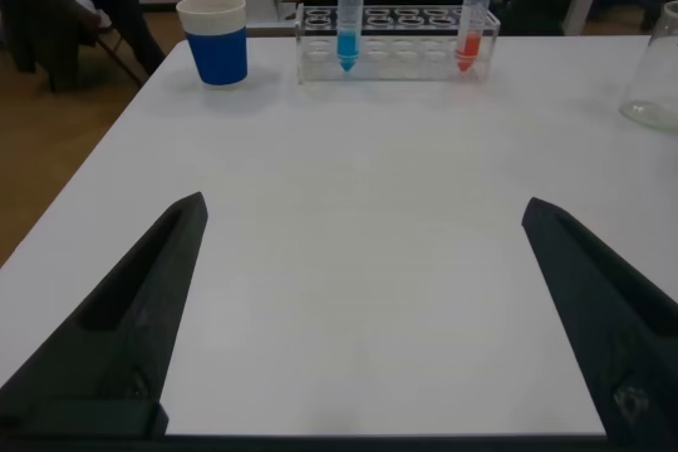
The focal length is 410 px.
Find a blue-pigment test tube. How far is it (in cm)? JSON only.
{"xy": [345, 44], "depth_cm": 48.0}
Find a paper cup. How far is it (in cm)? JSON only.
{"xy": [212, 18], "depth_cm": 43.4}
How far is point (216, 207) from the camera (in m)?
0.34
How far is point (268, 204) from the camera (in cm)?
34.6
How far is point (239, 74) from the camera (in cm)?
49.8
